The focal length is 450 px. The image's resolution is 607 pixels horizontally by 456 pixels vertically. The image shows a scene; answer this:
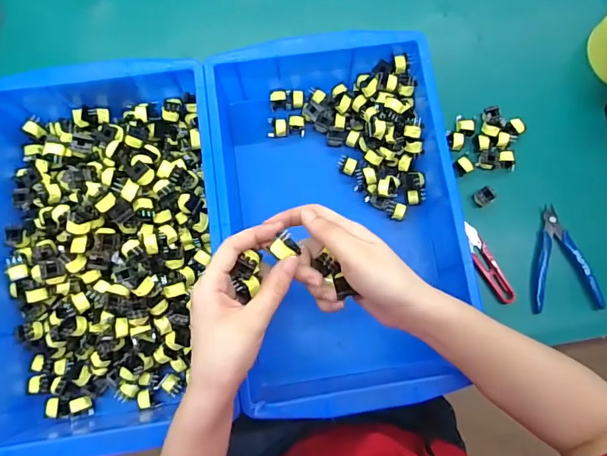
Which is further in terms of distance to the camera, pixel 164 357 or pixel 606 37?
pixel 606 37

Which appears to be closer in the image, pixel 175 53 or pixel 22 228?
pixel 22 228

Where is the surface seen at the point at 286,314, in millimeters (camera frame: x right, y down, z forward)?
(-19, 96, 496)

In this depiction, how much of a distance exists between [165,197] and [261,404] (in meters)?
0.210

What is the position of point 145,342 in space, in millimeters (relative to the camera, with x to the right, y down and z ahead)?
(-152, 110, 436)

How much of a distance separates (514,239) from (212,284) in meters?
0.380

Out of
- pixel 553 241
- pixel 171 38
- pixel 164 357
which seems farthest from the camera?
pixel 171 38

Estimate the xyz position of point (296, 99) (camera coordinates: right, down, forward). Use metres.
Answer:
(-0.007, -0.149, 0.518)

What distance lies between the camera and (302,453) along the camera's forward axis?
53.8cm

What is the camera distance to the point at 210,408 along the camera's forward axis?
32.5cm

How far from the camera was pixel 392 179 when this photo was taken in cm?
48.5

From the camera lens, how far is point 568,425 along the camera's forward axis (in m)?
0.348

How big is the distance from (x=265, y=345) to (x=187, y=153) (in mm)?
221

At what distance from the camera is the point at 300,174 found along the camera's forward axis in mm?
523

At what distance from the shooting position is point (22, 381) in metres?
0.456

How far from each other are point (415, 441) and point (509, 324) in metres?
0.179

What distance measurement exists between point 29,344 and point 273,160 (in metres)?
0.317

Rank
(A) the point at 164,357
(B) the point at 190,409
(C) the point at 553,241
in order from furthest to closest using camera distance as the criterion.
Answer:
1. (C) the point at 553,241
2. (A) the point at 164,357
3. (B) the point at 190,409

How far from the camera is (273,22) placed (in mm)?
709

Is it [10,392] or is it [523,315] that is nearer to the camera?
[10,392]

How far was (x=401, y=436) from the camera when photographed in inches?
21.28

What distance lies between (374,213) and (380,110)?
4.48 inches

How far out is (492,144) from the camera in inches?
19.88
